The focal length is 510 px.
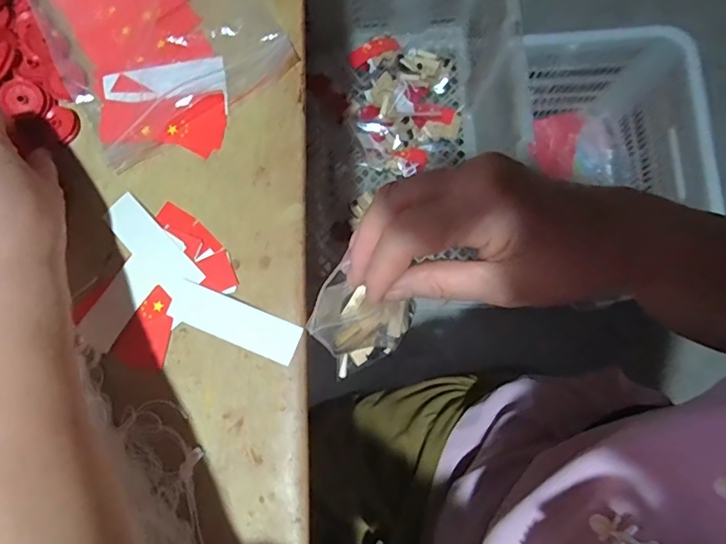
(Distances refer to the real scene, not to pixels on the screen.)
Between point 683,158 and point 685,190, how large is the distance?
1.87 inches

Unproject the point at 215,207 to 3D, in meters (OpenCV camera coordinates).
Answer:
(-0.104, -0.045, 0.348)

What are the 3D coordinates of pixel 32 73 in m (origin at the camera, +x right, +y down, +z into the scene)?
(-0.242, -0.146, 0.353)

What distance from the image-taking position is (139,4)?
0.372 m

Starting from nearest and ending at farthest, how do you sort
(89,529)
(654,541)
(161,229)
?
(89,529)
(654,541)
(161,229)

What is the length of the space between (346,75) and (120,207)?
511 mm

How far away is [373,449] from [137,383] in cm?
29.5

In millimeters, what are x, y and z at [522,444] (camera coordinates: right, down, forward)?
(130, 142, 429)

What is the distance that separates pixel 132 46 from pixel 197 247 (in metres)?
0.164

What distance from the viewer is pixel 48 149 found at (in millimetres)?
348

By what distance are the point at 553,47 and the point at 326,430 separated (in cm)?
70.2

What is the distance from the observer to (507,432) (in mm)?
435

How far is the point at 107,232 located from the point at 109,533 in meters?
0.205

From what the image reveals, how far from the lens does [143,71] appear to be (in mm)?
356

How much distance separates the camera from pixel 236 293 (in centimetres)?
33.4

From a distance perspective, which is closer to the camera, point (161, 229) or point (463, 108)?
point (161, 229)

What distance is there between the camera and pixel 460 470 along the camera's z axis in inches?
18.56

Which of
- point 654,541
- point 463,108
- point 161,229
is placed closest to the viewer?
point 654,541

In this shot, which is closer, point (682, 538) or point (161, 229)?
point (682, 538)

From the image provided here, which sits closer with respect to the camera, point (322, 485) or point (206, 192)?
point (206, 192)

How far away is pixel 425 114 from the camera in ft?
2.450

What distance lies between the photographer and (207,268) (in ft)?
1.106

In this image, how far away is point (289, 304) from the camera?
0.335 meters
